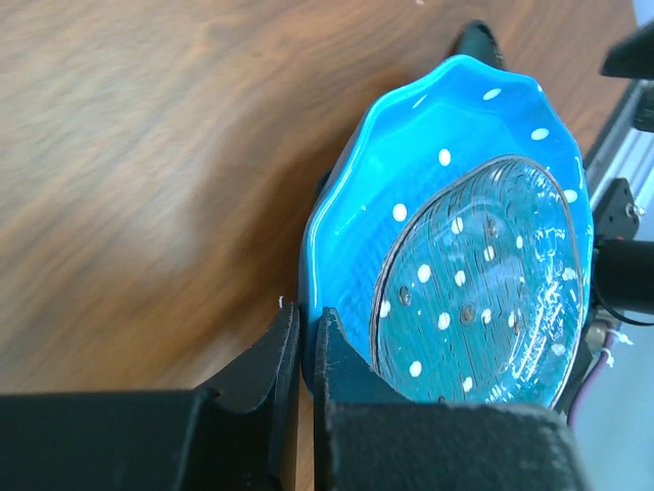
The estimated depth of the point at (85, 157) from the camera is 146 mm.
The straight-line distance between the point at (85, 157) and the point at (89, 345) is 71 mm.
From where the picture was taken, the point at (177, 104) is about 163 mm away.
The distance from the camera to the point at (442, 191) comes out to 178 mm.
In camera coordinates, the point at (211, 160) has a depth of 172 mm.
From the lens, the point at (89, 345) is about 152 mm away.
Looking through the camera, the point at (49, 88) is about 138 mm away.
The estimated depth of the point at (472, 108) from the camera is 181 mm.
